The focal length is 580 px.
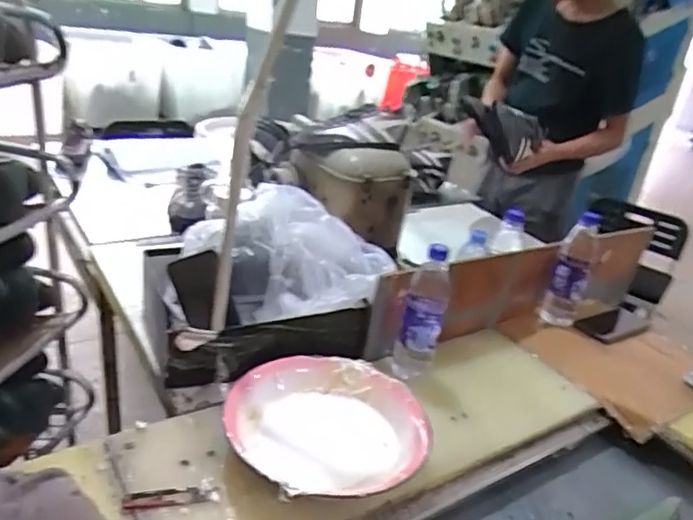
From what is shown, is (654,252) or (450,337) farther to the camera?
(654,252)

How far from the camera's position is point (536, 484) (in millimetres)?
827

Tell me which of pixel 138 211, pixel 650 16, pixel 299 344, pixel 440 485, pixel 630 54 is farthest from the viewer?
pixel 650 16

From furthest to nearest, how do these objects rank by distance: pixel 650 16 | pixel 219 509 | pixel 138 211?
1. pixel 650 16
2. pixel 138 211
3. pixel 219 509

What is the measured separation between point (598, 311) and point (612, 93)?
26.89 inches

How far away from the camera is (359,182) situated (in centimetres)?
101.3

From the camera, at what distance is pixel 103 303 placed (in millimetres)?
1212

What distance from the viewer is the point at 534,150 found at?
1.340 meters

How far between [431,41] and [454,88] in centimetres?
23.8

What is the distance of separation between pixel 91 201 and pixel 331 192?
3.219 ft

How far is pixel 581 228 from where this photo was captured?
991mm

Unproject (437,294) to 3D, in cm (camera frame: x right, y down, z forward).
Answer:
(13.4, 5.1, 84.8)

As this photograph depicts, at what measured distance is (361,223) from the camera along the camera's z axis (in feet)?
3.496

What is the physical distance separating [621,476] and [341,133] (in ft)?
2.359

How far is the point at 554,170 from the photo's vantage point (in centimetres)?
148.6

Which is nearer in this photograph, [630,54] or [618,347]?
[618,347]

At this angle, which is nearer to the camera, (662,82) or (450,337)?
(450,337)

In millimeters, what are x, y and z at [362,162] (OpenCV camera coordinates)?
(29, -175, 1040)

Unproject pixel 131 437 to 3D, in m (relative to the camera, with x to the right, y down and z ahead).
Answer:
(-0.272, 0.225, 0.729)

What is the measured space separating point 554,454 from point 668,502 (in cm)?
15.0

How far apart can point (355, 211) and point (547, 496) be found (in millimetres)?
554

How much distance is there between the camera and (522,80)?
1.518m

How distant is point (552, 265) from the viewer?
107.7cm
